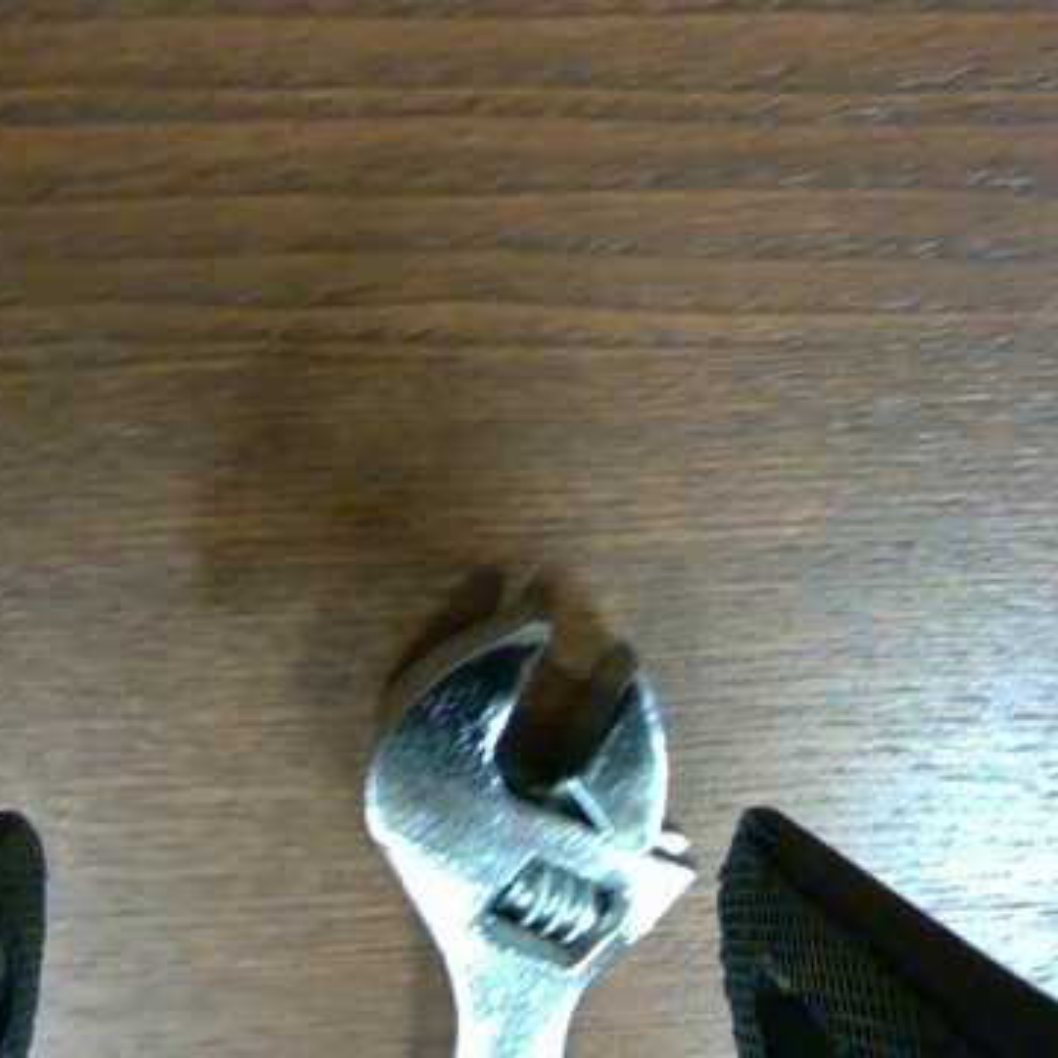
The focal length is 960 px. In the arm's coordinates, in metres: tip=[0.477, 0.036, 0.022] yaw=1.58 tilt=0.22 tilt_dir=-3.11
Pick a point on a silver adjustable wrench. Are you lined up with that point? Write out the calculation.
Silver adjustable wrench: pixel (542, 871)
Spot straight below the gripper: (398, 773)
Offset right in the image: about 0.018 m
Offset up in the image: about -0.013 m
Image right, in the arm's axes = (cos(yaw), sin(yaw)) = (cos(1.58), sin(1.58)) = (-0.009, 1.000)
Image up, in the arm's axes = (-sin(yaw), cos(yaw)) = (-1.000, -0.009)
Move = offset right * image right + offset up * image up = 0.018 * (-0.009, 1.000) + (-0.013) * (-1.000, -0.009) = (0.013, 0.018) m
New position = tip + move = (0.477, 0.036) + (0.013, 0.018) = (0.490, 0.054) m
Length of the move = sqrt(0.013^2 + 0.018^2) = 0.022 m
Lined up (within 0.02 m)? 0.022 >= 0.02, so no
